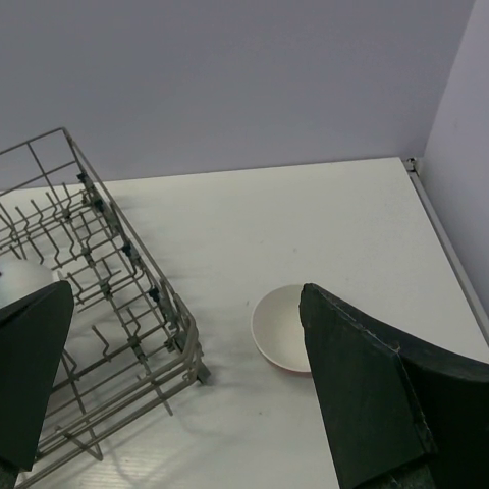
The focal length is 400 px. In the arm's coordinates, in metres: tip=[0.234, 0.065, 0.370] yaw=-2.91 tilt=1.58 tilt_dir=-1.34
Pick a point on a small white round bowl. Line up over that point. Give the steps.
Small white round bowl: at (278, 336)
Spot straight below the gripper: (247, 480)
Error right in the picture ≈ 0.053 m
Error up in the picture ≈ 0.166 m
Picture right, in the arm's axes = (cos(yaw), sin(yaw)) = (cos(-2.91), sin(-2.91)) = (-0.973, -0.230)
Picture up, in the arm's axes = (-sin(yaw), cos(yaw)) = (0.230, -0.973)
Move = error right · picture right + error up · picture up = 0.053 · (-0.973, -0.230) + 0.166 · (0.230, -0.973) = (-0.013, -0.174) m
Goal = tip + move = (0.234, 0.065) + (-0.013, -0.174) = (0.221, -0.109) m
Length of the move = √((-0.013)² + (-0.174)²) = 0.174 m
Lined up to begin with (within 0.02 m)? 0.174 ≥ 0.02, so no
